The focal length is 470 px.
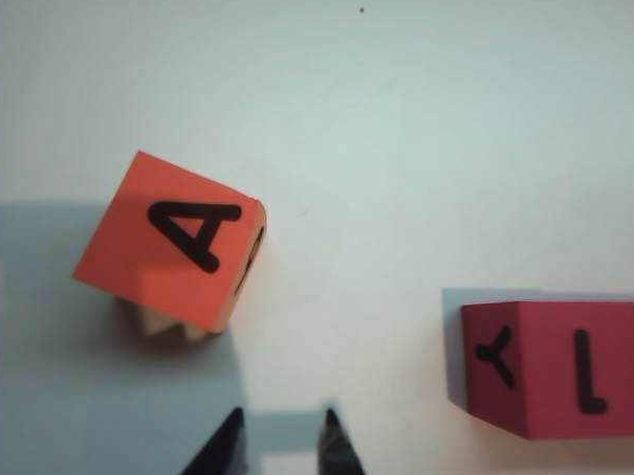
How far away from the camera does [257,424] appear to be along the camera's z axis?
0.207 m

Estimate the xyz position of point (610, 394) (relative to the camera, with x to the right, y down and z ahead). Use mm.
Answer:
(109, 59, 174)

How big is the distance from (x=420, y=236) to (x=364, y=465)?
0.351 feet

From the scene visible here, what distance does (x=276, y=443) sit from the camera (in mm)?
206

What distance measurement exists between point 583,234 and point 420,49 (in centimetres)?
12.8

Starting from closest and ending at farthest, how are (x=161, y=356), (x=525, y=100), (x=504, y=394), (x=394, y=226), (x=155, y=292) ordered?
1. (x=155, y=292)
2. (x=504, y=394)
3. (x=161, y=356)
4. (x=394, y=226)
5. (x=525, y=100)

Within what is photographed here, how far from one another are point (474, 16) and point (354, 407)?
0.215 meters

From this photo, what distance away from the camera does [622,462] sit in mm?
220

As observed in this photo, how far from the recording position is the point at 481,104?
0.250m

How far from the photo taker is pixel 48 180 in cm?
21.8

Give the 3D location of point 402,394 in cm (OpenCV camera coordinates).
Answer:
(3.9, 7.2, 21.6)

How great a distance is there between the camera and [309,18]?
249 mm

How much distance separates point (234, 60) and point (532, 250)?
0.177m

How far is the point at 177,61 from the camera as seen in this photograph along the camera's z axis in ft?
0.775

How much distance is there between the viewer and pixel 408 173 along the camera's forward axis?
9.36 inches

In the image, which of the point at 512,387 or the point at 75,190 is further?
the point at 75,190

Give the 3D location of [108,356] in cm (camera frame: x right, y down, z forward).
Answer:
(-8.9, 5.1, 20.6)

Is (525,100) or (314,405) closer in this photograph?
(314,405)

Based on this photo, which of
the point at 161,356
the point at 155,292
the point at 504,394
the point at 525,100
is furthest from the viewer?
the point at 525,100

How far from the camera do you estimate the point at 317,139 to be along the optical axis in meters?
0.236

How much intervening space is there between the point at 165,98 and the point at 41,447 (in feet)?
0.528

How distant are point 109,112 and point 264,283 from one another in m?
0.109

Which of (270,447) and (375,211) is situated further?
(375,211)
